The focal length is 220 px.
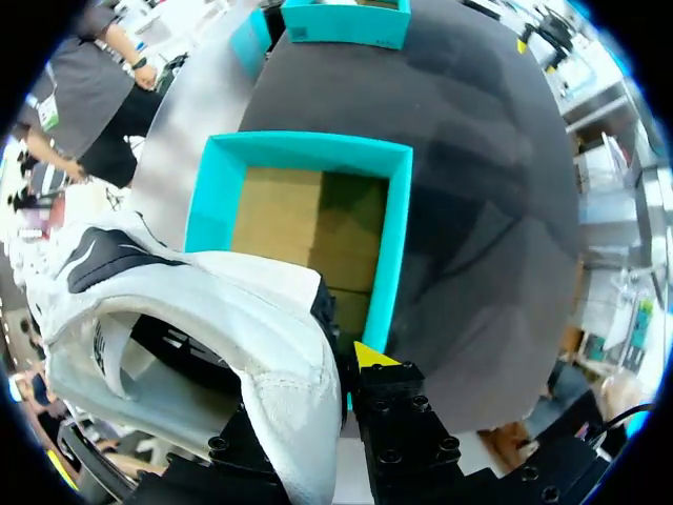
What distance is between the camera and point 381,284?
1.052 ft

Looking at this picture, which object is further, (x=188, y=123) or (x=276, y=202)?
(x=188, y=123)

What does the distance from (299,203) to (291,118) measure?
19.5 cm

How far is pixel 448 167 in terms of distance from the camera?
15.02 inches

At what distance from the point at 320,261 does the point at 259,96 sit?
1.350 ft

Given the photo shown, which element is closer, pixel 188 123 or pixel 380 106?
pixel 380 106

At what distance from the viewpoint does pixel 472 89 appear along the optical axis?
36.6 cm

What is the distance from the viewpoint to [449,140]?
378 millimetres

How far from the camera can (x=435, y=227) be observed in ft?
1.273

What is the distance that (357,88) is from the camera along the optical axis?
384 mm

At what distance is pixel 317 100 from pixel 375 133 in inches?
5.89

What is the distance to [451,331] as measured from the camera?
39.3 centimetres

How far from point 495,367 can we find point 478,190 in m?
0.418

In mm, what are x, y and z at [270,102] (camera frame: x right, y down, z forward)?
(-144, -347, 396)

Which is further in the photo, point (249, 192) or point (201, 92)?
point (201, 92)

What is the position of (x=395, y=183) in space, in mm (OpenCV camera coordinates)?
(92, -112, 315)

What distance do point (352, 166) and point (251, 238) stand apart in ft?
0.741

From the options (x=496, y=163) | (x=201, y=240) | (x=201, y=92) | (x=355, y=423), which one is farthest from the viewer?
(x=201, y=92)

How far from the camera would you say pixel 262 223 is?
399mm

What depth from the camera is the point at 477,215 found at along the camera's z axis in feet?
1.251

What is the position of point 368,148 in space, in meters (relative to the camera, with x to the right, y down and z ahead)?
(0.044, -0.143, 0.266)

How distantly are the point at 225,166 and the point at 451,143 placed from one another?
0.443m

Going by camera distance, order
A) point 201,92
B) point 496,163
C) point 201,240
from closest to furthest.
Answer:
point 201,240 → point 496,163 → point 201,92
